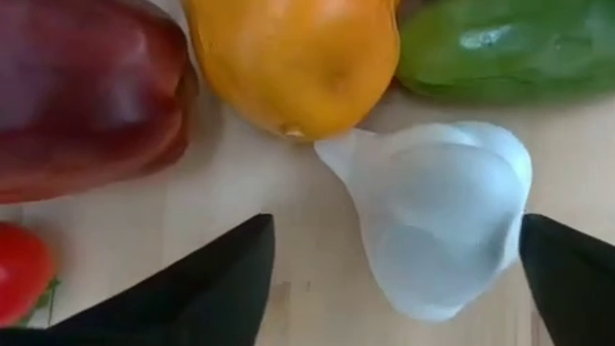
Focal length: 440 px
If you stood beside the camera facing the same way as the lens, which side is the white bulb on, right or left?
Right
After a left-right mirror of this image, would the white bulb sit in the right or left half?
Left
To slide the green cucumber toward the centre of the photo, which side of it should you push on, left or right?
Right
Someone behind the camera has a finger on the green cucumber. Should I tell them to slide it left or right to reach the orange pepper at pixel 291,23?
Left
